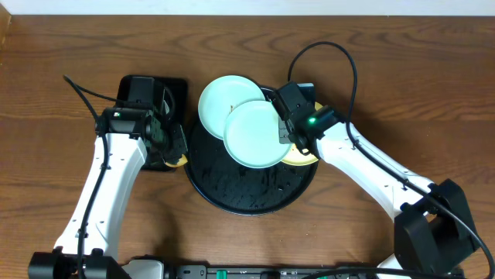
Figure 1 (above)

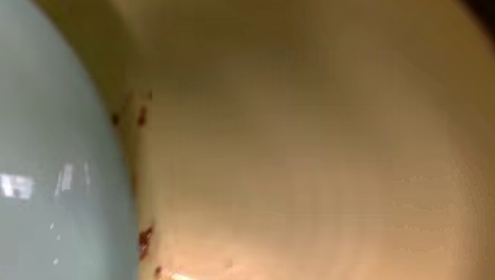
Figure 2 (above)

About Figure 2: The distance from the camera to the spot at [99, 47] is 17 cm.
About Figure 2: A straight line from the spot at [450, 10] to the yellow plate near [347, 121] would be 4 cm long.
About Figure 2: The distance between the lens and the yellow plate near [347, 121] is 17 cm.
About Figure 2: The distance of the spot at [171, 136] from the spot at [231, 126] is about 2 cm.
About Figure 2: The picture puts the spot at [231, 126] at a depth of 17 cm.
